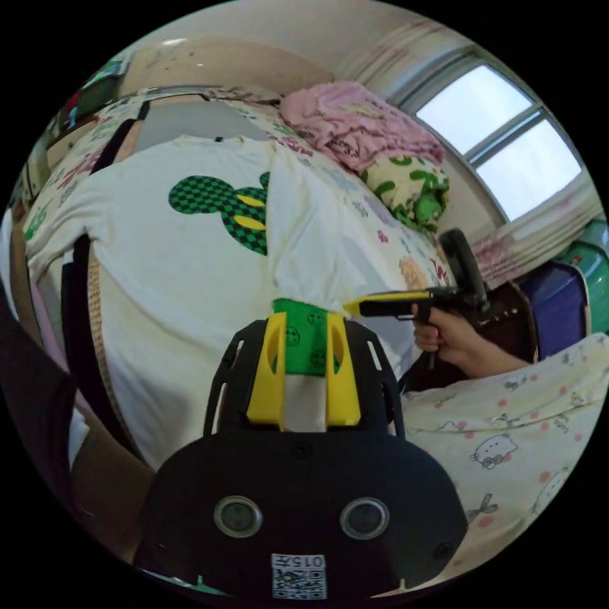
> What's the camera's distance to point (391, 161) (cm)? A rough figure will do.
75
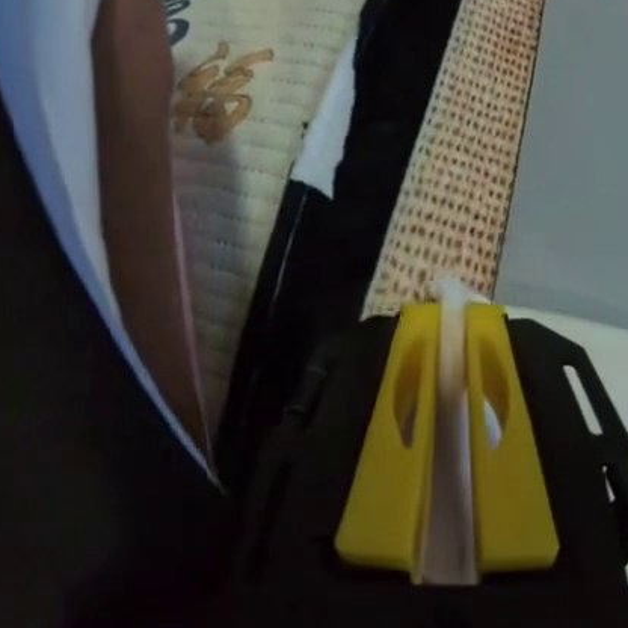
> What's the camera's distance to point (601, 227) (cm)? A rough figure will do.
24
